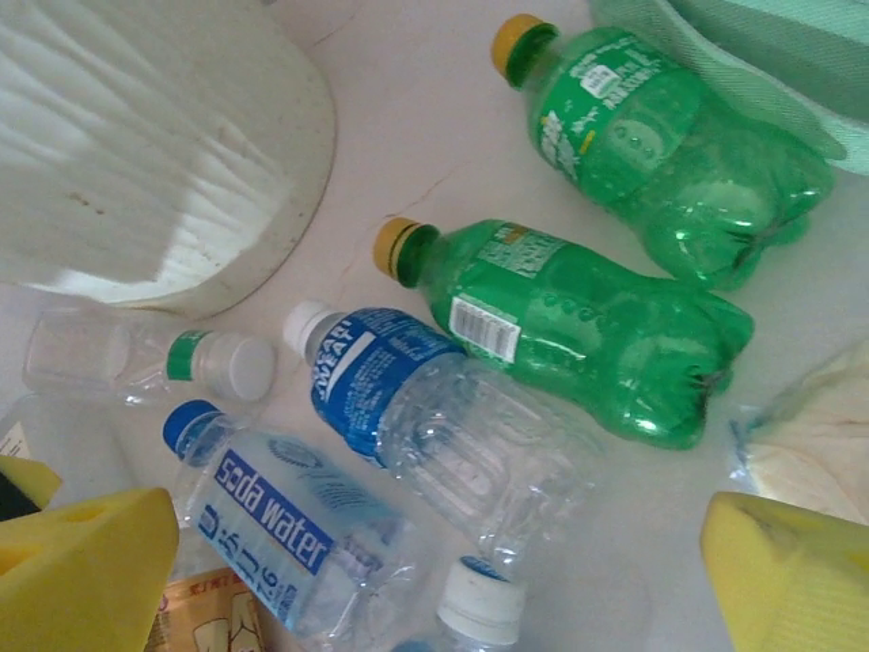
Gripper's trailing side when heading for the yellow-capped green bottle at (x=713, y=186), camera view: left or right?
left
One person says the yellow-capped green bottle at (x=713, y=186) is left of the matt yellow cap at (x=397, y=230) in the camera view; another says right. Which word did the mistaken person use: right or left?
left
